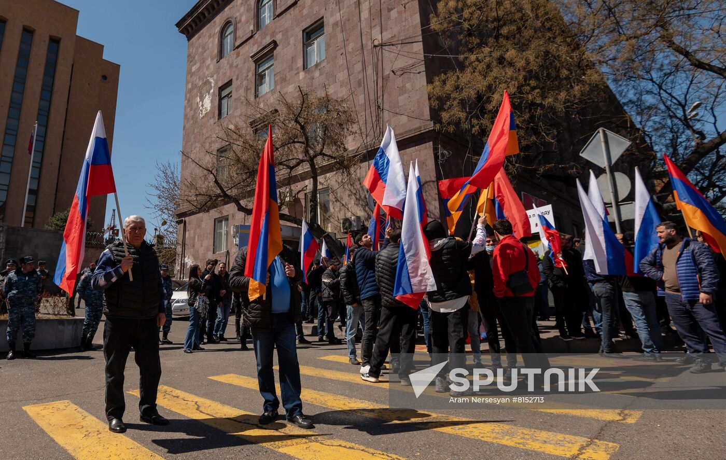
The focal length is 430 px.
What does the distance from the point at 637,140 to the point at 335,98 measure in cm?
1227

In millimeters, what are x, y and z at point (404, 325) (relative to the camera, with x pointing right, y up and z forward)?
(537, -1235, 5531)

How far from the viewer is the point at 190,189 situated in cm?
1977

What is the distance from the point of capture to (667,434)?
10.8ft

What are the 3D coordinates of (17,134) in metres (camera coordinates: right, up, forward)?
(-38.73, 10.75, 48.16)

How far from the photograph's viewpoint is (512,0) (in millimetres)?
16328

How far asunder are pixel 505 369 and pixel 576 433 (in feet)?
7.91

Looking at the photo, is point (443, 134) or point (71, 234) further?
point (443, 134)

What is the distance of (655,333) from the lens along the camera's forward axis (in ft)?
22.1

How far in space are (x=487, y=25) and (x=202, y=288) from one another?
48.4ft

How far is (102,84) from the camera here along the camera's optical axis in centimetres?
5922

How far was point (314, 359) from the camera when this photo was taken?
7605 mm

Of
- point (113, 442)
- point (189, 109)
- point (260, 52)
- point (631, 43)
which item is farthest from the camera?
point (189, 109)

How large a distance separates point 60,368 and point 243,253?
5.01m

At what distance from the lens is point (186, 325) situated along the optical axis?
14.8m

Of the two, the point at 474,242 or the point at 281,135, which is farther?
the point at 281,135

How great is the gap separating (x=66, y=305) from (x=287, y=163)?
8.92 m

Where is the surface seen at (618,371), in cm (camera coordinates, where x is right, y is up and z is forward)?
(341, -188, 572)

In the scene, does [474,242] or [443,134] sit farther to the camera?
[443,134]

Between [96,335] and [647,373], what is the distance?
12226 millimetres

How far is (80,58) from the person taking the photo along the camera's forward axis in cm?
5678

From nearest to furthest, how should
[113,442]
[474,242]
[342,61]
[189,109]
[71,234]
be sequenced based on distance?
1. [113,442]
2. [71,234]
3. [474,242]
4. [342,61]
5. [189,109]

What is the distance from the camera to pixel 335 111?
17.0 m
